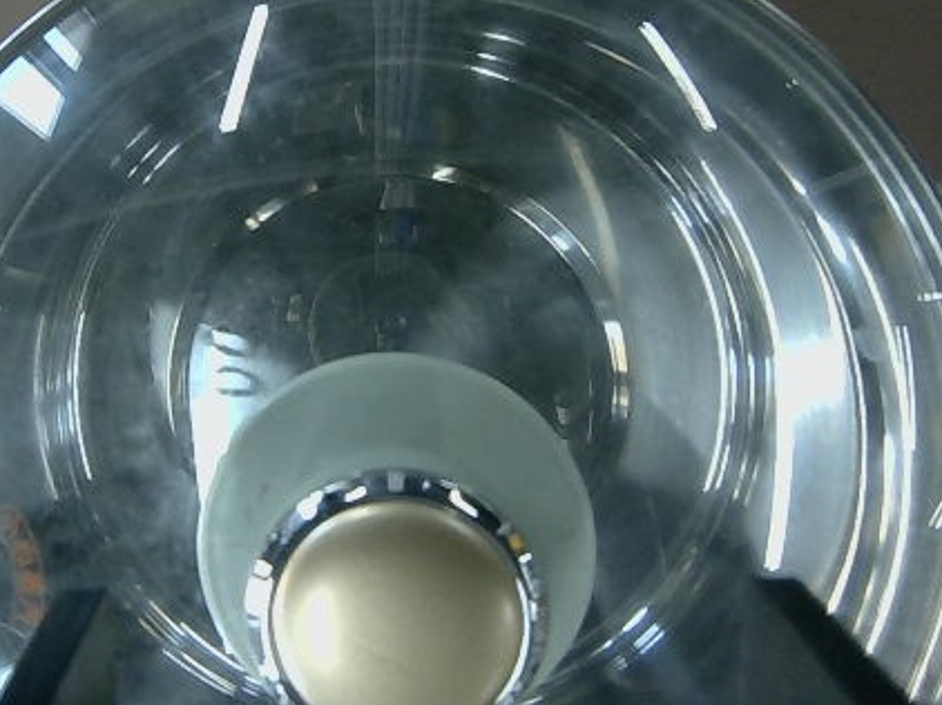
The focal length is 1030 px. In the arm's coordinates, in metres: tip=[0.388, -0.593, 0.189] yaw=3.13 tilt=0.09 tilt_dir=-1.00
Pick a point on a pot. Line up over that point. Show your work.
Pot: at (409, 286)
Spot straight below the gripper: (420, 605)
Gap right in the image ≈ 0.000 m
Gap up in the image ≈ 0.039 m
Image right, in the arm's axes = (cos(yaw), sin(yaw)) = (cos(3.13), sin(3.13)) = (-1.000, 0.012)
Image up, in the arm's axes = (-sin(yaw), cos(yaw)) = (-0.012, -1.000)
Move = gap right × image right + gap up × image up = 0.000 × (-1.000, 0.012) + 0.039 × (-0.012, -1.000) = (0.000, -0.039) m
Goal = tip + move = (0.388, -0.593) + (0.000, -0.039) = (0.388, -0.632) m
Distance to move = √(0.000² + (-0.039)²) = 0.039 m
Already lined up (within 0.02 m)? 0.039 ≥ 0.02, so no
